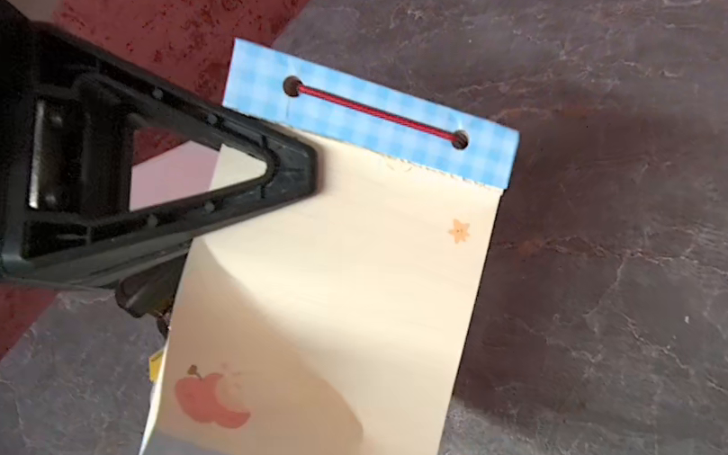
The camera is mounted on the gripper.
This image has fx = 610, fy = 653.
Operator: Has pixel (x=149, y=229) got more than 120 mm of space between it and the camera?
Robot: yes
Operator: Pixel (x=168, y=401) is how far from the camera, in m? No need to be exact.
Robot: 0.21 m
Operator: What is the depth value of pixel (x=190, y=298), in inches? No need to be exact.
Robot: 8 in
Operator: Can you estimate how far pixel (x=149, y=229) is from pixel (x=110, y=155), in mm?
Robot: 29 mm
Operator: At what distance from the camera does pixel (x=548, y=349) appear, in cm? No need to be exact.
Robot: 32 cm
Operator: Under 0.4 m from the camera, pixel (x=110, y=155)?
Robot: yes
